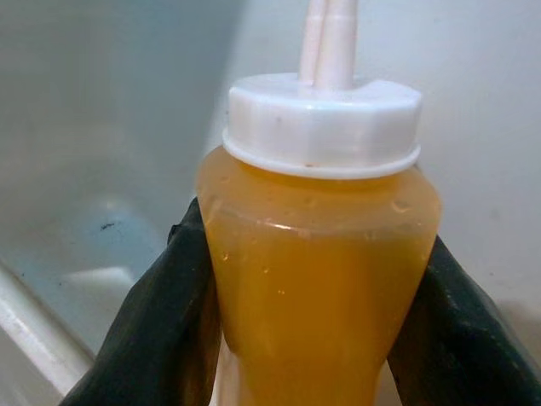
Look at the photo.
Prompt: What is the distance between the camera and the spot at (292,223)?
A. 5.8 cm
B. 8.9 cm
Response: A.

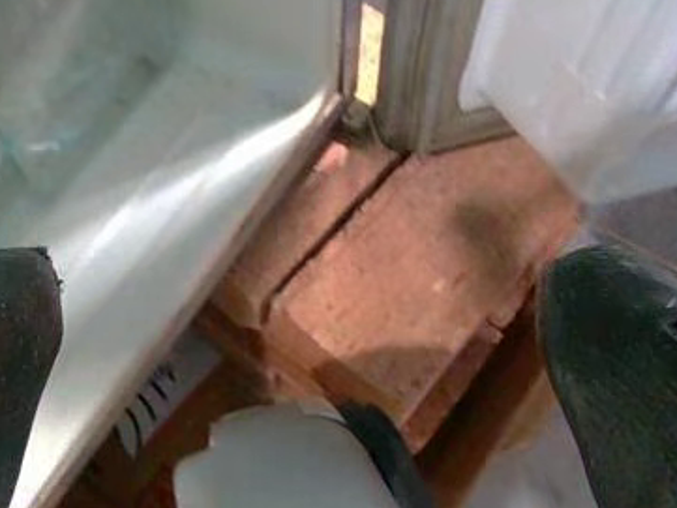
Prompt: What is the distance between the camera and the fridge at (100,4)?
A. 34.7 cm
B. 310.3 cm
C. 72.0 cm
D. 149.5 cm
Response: A.

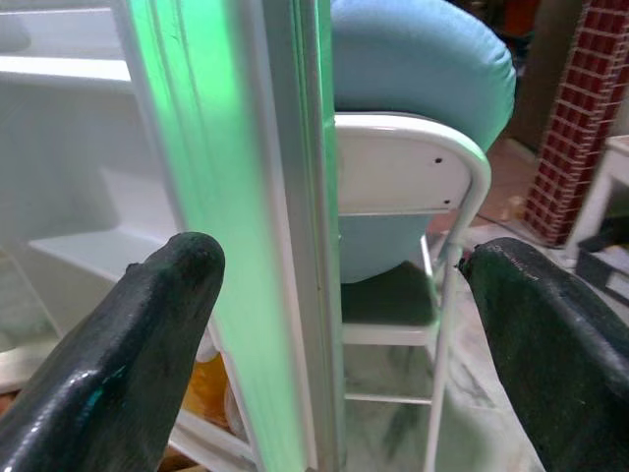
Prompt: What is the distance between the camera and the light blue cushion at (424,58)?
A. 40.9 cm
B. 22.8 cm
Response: A.

